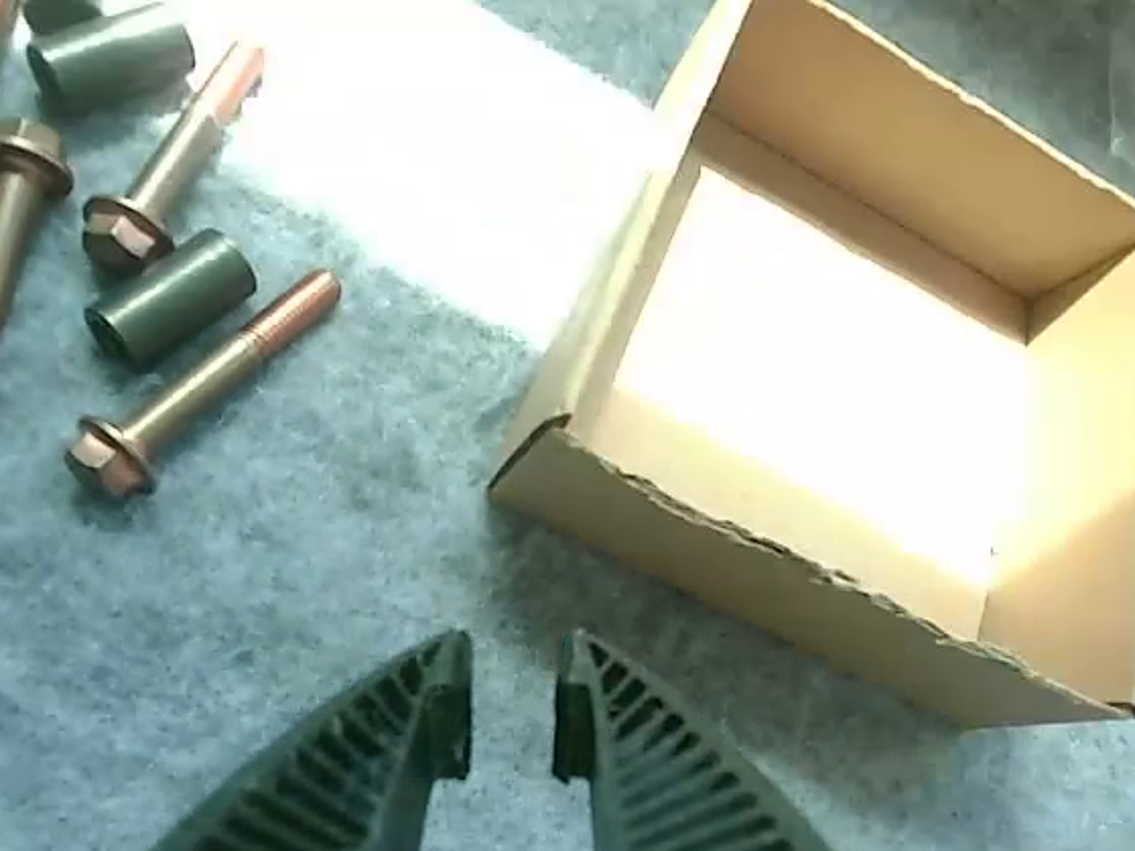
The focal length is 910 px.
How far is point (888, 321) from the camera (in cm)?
27.4
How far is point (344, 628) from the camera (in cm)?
20.2
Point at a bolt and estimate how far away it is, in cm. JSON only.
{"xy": [199, 386], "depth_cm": 19.8}
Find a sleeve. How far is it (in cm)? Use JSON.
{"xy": [175, 299], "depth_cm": 19.7}
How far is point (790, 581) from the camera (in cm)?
19.3
